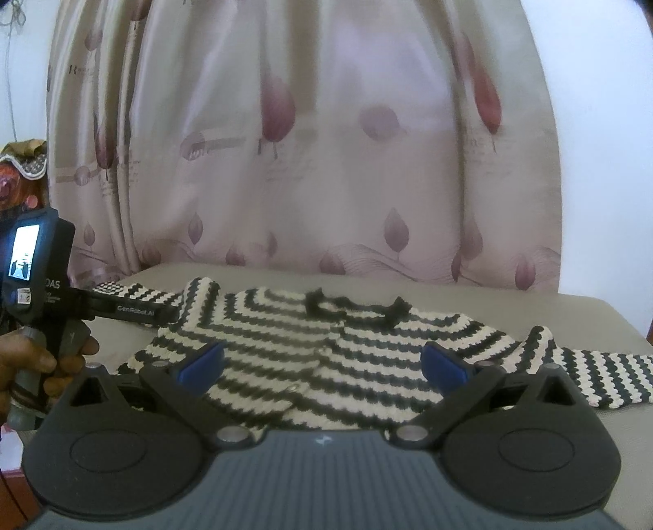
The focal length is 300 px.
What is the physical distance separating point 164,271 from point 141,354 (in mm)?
442

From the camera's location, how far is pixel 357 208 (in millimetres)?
630

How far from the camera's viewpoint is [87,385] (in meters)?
0.064

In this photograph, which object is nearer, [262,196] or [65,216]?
[262,196]

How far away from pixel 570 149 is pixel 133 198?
1.084 meters

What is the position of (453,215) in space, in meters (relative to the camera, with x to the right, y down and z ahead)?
(0.266, -0.111, 0.574)

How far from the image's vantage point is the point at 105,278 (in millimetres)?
935

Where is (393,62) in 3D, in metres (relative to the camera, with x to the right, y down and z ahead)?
(0.141, -0.418, 0.496)

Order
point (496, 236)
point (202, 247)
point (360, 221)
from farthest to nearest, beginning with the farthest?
point (202, 247)
point (360, 221)
point (496, 236)

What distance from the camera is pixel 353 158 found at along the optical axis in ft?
1.941

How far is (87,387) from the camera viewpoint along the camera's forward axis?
63 millimetres

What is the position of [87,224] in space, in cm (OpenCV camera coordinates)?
(-88.4, -17.2, 88.0)

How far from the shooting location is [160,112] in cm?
64.0

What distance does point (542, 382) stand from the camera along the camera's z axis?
0.065m

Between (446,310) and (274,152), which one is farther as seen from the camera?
(274,152)

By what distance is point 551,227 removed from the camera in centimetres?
50.5

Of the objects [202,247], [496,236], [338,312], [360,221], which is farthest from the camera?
[202,247]

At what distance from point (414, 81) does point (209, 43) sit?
517 mm

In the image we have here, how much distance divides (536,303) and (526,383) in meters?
0.571

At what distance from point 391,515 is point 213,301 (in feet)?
1.711

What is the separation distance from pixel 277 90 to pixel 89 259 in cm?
93.9

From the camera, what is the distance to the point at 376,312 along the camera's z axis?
0.487m

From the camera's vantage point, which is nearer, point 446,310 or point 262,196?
point 446,310
